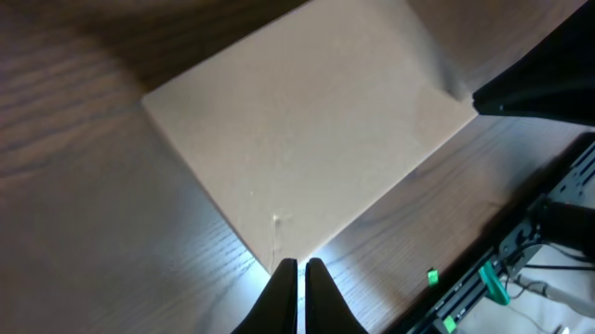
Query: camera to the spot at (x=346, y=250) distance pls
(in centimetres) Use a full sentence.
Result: The camera sees the spot at (x=346, y=250) at a depth of 35.9 centimetres.
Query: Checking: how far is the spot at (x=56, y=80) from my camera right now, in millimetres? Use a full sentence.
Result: In this image, the depth of the spot at (x=56, y=80) is roughly 237 millimetres.
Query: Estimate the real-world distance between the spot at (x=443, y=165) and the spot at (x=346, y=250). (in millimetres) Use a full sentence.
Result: The vector from the spot at (x=443, y=165) to the spot at (x=346, y=250) has a length of 177 millimetres.
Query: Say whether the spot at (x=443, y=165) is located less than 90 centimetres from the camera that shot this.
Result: Yes.
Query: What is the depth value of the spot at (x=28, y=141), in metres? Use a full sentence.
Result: Measured from the camera, the spot at (x=28, y=141) is 0.235 metres away.
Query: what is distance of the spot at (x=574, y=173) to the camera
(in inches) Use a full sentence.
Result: The depth of the spot at (x=574, y=173) is 18.7 inches.
